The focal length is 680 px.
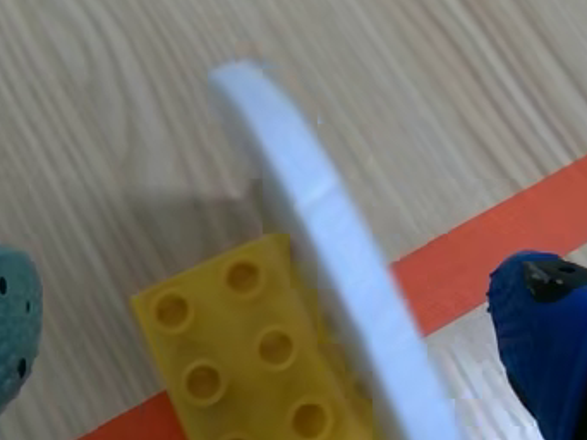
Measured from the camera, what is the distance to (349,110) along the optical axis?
0.618ft

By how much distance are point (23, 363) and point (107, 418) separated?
0.043 metres

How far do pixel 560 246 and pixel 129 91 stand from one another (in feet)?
0.408

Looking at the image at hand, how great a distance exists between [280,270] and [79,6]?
0.337 ft

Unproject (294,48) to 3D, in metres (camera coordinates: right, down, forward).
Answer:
(0.000, -0.048, 0.194)

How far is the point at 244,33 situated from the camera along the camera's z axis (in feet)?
0.640

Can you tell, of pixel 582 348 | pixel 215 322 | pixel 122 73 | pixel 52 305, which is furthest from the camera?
pixel 122 73

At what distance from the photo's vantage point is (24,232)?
17.4cm

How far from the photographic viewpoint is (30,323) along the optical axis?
124 mm

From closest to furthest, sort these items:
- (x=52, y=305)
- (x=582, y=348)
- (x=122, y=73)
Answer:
1. (x=582, y=348)
2. (x=52, y=305)
3. (x=122, y=73)

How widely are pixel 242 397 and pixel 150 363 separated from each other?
0.033 meters

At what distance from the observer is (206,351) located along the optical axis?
14.4 centimetres

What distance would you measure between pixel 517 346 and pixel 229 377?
2.42 inches

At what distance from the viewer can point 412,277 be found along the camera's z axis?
0.173 metres

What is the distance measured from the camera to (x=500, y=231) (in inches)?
7.02

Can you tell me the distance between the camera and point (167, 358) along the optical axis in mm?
145

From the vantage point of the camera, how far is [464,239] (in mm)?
177

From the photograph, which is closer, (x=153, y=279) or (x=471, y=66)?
(x=153, y=279)

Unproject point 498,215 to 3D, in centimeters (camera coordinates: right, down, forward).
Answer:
(5.6, -0.1, 18.0)

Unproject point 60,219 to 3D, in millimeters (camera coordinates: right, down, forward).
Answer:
(-59, 0, 175)

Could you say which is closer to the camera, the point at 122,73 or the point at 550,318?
the point at 550,318

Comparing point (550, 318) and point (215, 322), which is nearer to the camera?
point (550, 318)

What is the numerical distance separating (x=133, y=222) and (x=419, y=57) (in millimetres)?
93
